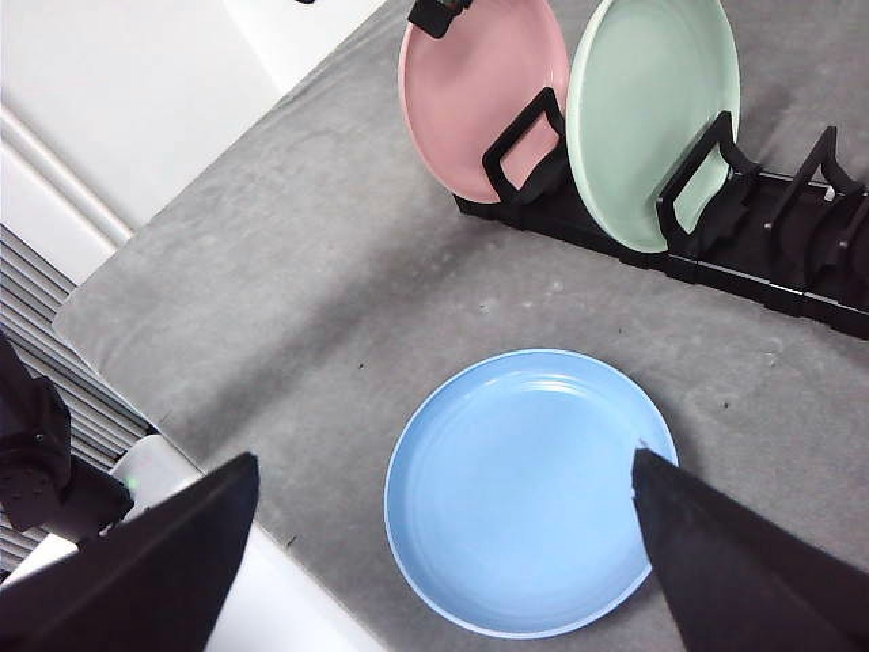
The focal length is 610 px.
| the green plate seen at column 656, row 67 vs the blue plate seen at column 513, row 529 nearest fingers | the blue plate |
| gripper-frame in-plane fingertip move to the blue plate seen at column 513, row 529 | right by 4.5 cm, down by 20.3 cm |
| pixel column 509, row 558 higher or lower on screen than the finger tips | lower |
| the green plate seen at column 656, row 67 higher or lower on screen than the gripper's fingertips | higher |
